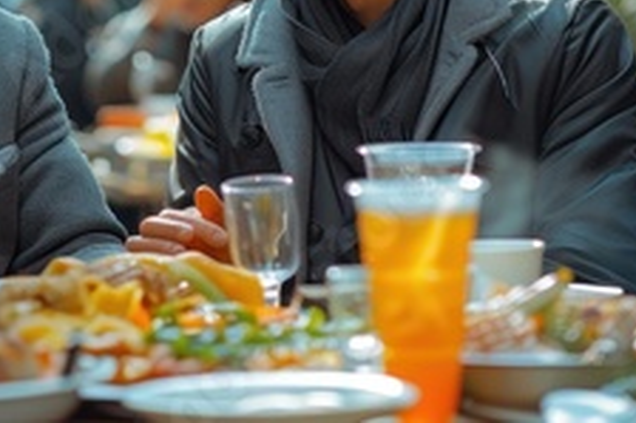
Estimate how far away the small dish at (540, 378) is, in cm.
298.8
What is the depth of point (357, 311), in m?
3.168
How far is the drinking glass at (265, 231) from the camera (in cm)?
368.2
